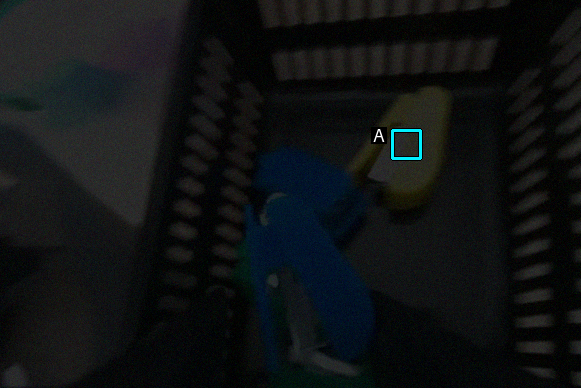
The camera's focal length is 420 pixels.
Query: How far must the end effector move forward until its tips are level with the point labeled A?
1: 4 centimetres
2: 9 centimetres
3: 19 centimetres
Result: 1
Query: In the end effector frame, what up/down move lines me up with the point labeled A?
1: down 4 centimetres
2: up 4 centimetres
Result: 2
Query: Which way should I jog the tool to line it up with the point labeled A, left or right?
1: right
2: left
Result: 1
